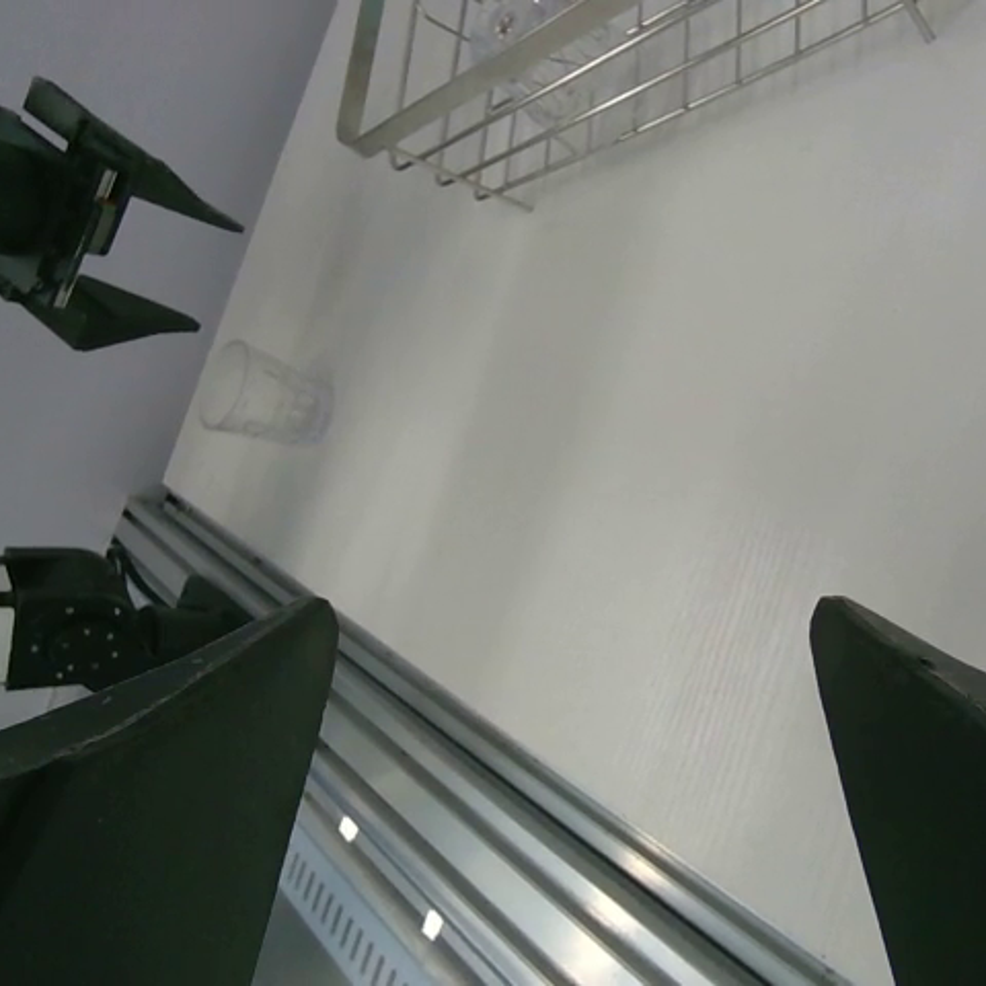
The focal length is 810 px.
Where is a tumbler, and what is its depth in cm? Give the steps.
Location: (266, 393)
Edges: (216, 380), (327, 428)
Span in the image = √((327 − 216)² + (428 − 380)²) = 121 px
Actual span ≈ 8.0 cm
Depth = focal length × actual span ÷ span in the image = 810 × 8.0 ÷ 121 = 53.6 cm
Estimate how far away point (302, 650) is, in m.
0.13
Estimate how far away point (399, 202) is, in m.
0.59
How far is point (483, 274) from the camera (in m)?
0.50
